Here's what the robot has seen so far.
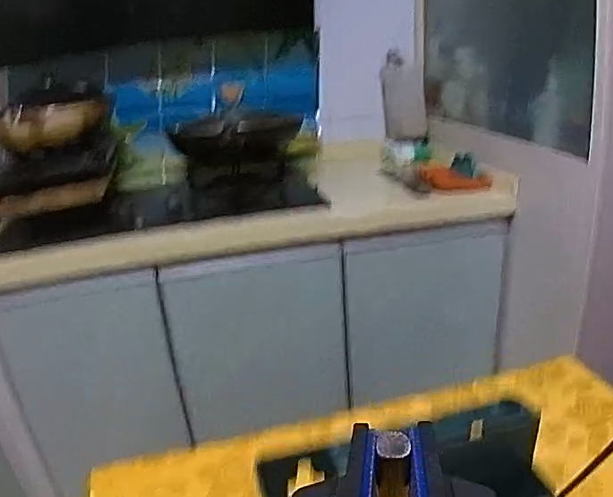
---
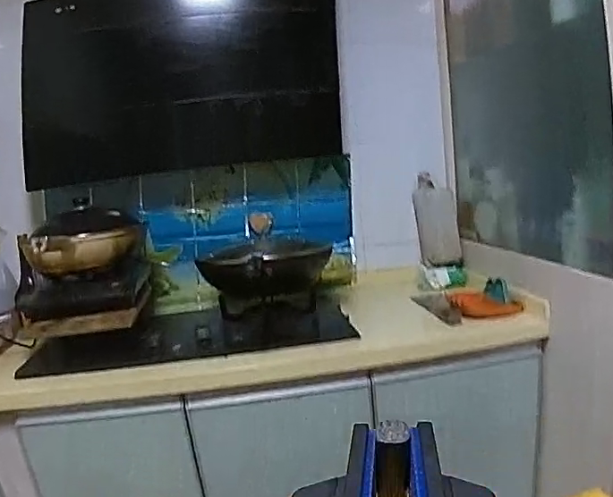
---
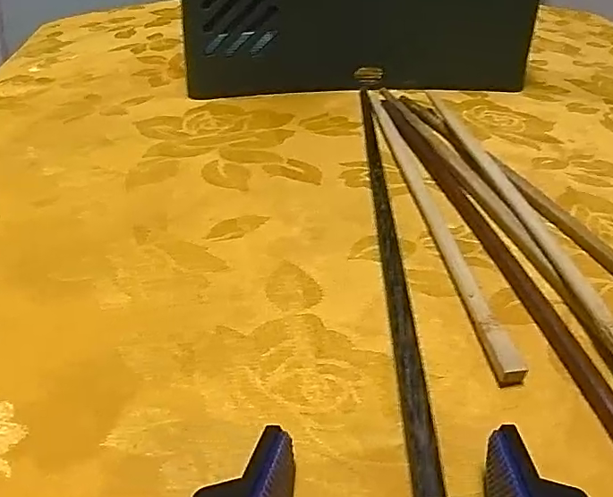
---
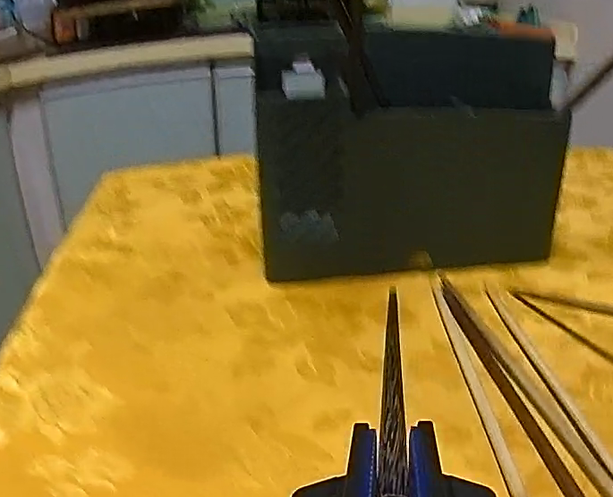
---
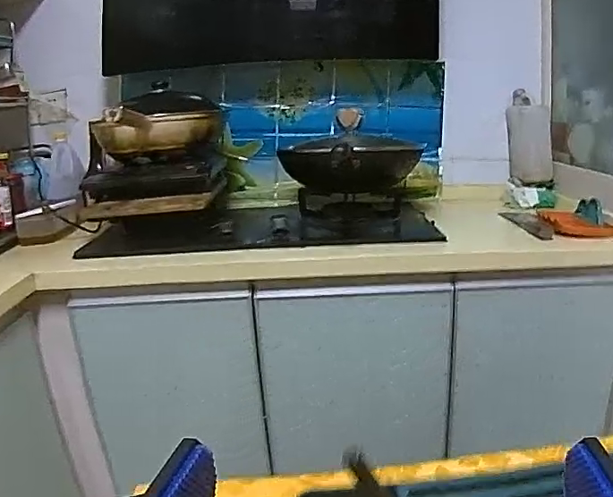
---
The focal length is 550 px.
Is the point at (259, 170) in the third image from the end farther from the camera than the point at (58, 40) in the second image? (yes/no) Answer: no
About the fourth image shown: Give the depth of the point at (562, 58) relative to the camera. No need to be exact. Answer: 1.06 meters
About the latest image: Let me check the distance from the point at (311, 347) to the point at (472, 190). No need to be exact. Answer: 0.74 meters
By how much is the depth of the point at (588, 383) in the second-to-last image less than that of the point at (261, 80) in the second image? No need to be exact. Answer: 1.12 meters
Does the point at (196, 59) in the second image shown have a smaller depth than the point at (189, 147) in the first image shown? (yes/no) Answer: no
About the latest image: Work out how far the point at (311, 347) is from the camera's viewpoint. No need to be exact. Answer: 1.01 meters
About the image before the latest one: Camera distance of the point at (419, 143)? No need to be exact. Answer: 0.33 meters
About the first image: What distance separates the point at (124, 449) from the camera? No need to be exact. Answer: 1.13 meters
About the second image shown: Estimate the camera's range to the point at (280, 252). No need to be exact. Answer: 1.16 meters
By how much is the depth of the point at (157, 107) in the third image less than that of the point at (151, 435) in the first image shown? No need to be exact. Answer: 0.83 meters
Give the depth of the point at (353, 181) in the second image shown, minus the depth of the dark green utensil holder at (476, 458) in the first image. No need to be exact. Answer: 1.20 meters
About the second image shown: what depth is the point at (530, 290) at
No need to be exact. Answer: 1.15 meters
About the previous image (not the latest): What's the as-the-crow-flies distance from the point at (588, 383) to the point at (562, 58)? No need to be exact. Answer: 1.02 meters
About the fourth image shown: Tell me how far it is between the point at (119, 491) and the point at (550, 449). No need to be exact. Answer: 0.19 meters
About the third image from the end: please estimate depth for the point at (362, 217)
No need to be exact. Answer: 0.21 meters
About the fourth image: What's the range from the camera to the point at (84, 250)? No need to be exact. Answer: 0.44 meters
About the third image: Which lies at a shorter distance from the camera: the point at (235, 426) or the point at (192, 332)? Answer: the point at (235, 426)
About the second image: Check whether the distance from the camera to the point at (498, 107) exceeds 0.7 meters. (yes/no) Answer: yes
